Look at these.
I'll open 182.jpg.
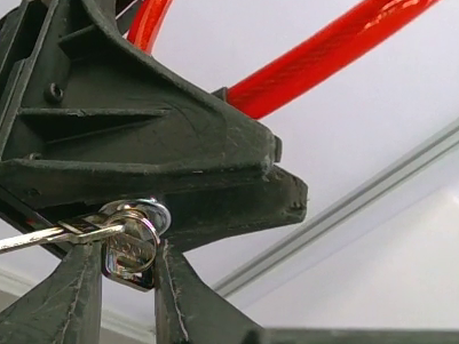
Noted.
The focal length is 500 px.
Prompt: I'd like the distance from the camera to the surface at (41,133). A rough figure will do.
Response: Looks like 15 cm.

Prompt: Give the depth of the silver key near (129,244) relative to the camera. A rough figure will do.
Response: It's 14 cm away.

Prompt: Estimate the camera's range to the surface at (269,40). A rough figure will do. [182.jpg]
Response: Somewhere near 68 cm.

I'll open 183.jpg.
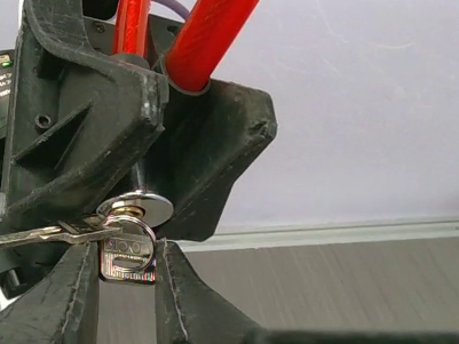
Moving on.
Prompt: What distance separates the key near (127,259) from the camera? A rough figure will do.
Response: Maybe 14 cm.

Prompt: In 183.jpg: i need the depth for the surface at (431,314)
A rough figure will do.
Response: Approximately 75 cm.

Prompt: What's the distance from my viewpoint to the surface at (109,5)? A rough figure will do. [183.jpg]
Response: It's about 23 cm away.

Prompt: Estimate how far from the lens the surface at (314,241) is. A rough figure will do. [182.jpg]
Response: About 98 cm from the camera.

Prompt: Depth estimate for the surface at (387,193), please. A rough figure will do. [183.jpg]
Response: 91 cm from the camera.

